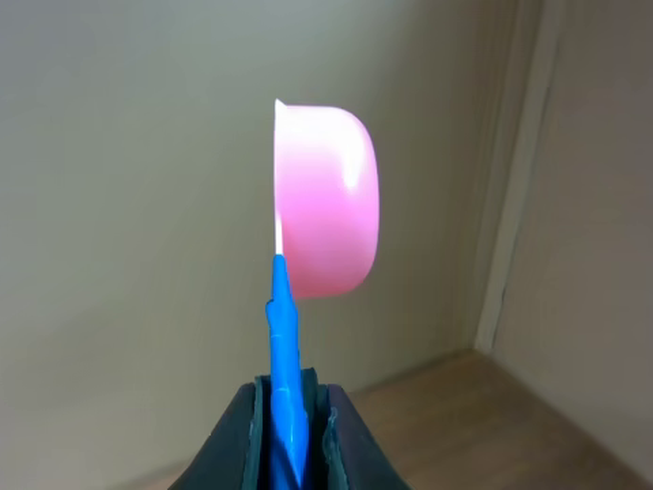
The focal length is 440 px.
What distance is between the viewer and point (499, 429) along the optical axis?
2.000 feet

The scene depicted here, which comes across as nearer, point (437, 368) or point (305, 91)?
point (305, 91)

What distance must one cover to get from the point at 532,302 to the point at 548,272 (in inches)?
2.17

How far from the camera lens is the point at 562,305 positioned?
598 mm

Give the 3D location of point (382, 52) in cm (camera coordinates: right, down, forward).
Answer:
(5.7, -19.6, 45.3)

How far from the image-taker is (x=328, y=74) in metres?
0.43

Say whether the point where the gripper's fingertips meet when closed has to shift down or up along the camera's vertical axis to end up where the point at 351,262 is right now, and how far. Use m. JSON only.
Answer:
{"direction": "up", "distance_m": 0.029}

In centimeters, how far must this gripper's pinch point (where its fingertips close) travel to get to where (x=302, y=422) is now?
2.0

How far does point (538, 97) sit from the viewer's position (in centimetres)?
54.0

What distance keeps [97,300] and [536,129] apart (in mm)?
538

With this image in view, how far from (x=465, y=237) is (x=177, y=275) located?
1.314ft

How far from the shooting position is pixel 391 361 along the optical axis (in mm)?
670

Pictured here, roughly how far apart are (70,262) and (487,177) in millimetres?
511

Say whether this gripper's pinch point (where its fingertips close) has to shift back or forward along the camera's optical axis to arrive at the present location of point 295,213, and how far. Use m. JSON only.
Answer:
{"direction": "forward", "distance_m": 0.035}

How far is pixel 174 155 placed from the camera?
1.288ft

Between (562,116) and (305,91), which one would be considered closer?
(305,91)

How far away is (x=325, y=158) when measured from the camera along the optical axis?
0.13 metres

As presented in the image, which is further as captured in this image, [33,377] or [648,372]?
[648,372]

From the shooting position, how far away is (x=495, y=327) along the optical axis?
2.312 ft

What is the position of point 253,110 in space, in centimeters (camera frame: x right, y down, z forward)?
(-6.9, -12.6, 41.1)

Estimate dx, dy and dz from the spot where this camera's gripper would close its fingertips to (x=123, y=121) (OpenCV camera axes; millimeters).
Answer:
(-164, -139, 265)

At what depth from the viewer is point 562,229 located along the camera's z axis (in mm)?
569

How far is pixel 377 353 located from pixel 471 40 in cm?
42.2

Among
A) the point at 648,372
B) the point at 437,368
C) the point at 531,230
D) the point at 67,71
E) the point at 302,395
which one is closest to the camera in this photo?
the point at 302,395

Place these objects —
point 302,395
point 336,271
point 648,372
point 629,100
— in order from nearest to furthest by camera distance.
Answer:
point 302,395
point 336,271
point 629,100
point 648,372

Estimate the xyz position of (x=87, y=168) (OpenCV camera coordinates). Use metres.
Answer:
(-0.204, -0.066, 0.360)

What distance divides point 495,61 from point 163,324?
481mm
